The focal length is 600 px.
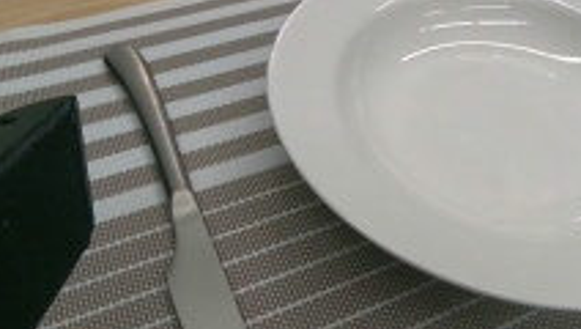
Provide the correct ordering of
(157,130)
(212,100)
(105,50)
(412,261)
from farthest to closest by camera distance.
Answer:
(105,50), (212,100), (157,130), (412,261)

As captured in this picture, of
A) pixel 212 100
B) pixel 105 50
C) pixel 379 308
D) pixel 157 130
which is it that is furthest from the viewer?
pixel 105 50

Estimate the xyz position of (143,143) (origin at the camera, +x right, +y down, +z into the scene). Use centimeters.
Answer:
(-6.6, -1.0, 27.3)

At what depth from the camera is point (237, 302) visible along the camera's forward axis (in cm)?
22.3

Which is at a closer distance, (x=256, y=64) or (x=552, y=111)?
(x=552, y=111)

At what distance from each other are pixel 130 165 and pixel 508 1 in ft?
0.680

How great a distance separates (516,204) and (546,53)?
0.100 meters

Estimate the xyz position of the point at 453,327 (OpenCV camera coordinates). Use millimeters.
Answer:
(58, 58, 216)

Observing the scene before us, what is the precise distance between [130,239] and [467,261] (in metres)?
0.129

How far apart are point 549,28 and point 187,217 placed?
0.205 metres

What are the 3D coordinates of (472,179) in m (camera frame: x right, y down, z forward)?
(0.077, 0.006, 0.249)

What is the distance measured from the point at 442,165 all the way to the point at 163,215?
4.66 inches

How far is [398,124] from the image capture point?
0.267m

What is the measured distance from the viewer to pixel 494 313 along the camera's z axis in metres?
0.219

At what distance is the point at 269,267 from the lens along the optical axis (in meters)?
0.232

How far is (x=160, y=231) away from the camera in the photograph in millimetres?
243

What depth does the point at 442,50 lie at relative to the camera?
296 mm

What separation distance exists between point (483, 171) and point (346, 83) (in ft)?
0.232

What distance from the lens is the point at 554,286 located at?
189 millimetres

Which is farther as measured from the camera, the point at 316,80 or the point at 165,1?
the point at 165,1

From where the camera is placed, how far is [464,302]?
0.221 meters

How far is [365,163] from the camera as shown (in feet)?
0.758

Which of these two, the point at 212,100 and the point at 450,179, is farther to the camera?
the point at 212,100
